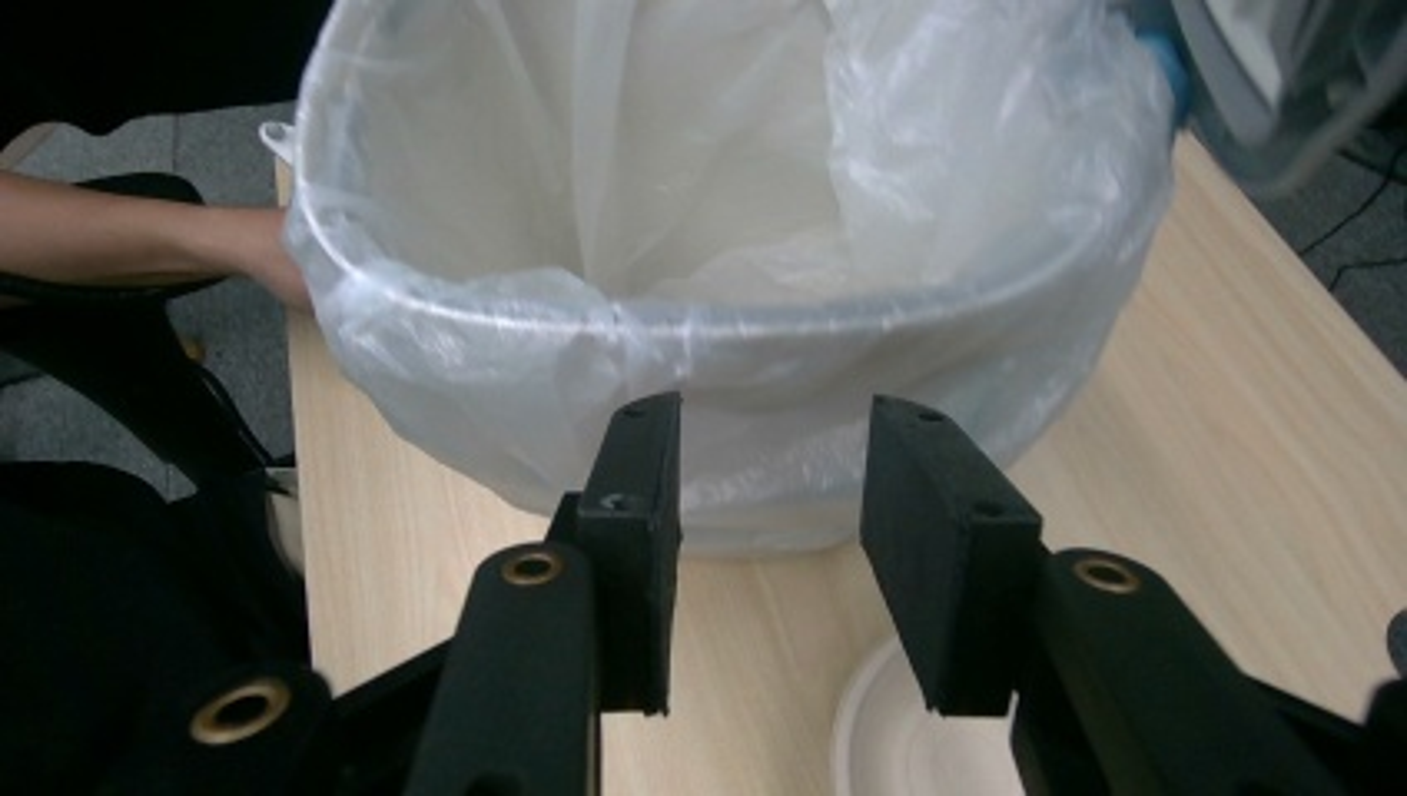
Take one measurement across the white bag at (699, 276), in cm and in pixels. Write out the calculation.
Physical size ≈ 18.8 cm
Opposite edges: (310, 276), (1136, 276)
Apparent size = 1136 - 310 = 826 px
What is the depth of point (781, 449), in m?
0.189
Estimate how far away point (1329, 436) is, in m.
0.388
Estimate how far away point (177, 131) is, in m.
1.414
